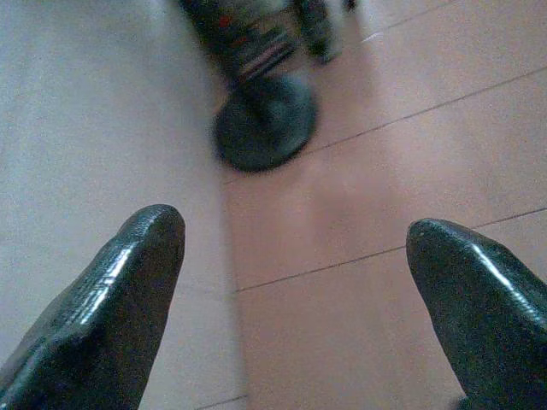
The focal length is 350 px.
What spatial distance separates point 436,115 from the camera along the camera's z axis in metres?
0.78

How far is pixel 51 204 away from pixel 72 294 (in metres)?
0.40

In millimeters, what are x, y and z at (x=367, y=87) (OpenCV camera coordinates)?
(225, -292, 863)

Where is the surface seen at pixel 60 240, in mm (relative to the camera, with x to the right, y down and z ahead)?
(-246, 40, 392)

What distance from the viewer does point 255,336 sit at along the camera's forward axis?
75.8 cm

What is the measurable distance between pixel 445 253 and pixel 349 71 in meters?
0.91

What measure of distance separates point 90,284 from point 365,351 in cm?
69.0

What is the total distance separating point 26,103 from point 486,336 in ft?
1.63

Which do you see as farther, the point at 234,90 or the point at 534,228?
the point at 234,90

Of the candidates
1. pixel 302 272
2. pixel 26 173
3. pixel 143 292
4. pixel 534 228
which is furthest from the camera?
pixel 302 272

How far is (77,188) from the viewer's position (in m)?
0.44

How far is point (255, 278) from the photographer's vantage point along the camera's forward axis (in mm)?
812

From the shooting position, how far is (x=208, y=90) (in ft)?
2.98

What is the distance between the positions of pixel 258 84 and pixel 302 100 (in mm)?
147

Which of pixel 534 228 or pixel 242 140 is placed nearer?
pixel 534 228

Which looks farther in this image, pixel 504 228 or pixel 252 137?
pixel 252 137

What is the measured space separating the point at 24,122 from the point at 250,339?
0.58m

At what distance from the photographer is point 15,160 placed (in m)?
0.37

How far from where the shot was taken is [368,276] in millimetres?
717

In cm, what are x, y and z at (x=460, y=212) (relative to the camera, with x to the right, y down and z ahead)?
(36.5, 1.4, 69.4)

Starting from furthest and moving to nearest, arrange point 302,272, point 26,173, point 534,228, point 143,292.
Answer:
point 302,272 > point 534,228 > point 26,173 > point 143,292

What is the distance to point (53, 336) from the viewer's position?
55mm

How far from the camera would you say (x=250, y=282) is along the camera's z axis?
2.662 ft
